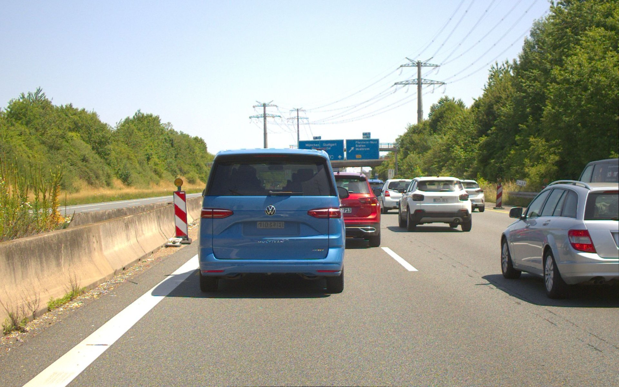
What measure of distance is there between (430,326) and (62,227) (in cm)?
605

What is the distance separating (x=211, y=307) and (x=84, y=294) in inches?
67.4

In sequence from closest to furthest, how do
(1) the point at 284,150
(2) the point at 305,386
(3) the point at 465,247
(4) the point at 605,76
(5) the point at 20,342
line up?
(2) the point at 305,386, (5) the point at 20,342, (1) the point at 284,150, (3) the point at 465,247, (4) the point at 605,76

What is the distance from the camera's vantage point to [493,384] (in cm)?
811

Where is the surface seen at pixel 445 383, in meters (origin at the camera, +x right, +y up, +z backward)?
(1.02, -1.42, -8.18)

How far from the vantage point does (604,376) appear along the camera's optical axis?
8.48 metres

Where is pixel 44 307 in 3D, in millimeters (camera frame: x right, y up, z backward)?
(-2755, -1225, -11584)

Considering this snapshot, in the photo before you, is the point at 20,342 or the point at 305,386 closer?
the point at 305,386

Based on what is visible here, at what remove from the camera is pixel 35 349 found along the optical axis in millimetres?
9572

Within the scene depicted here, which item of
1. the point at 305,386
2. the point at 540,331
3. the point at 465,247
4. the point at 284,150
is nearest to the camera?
the point at 305,386

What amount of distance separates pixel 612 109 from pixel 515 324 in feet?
148

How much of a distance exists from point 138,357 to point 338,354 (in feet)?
5.59

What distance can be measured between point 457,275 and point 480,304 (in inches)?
151

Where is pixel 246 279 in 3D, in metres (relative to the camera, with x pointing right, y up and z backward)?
(-0.79, -1.15, -14.28)

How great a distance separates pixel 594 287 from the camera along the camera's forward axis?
42.8 ft

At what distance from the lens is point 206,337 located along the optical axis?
1038cm

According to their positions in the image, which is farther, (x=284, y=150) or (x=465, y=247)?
(x=465, y=247)

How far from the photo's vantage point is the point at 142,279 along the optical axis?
53.7 ft

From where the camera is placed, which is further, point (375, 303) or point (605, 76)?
point (605, 76)

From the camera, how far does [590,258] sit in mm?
12563

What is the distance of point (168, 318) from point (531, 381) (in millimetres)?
4610

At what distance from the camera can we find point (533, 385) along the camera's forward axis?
8.04 meters

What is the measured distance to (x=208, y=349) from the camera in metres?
9.67
